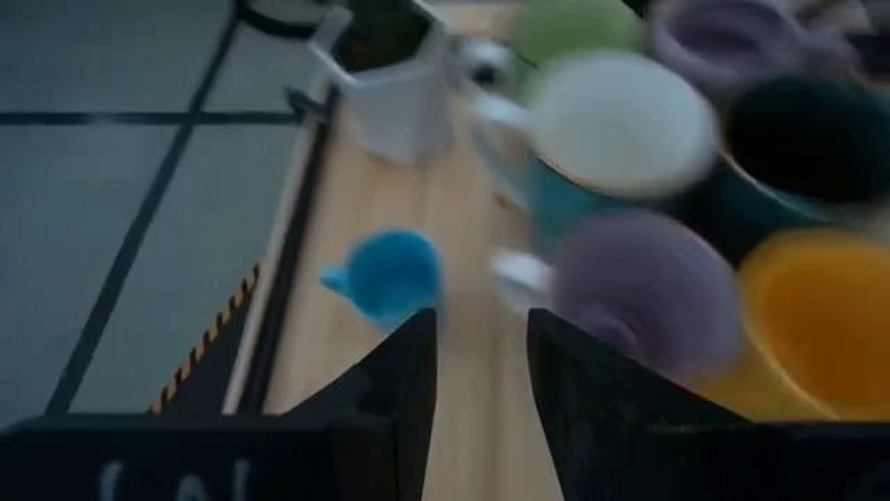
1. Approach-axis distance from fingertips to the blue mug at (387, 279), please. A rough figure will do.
295 mm
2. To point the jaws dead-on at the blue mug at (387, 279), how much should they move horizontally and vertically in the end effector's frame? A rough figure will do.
Left 69 mm, then down 111 mm
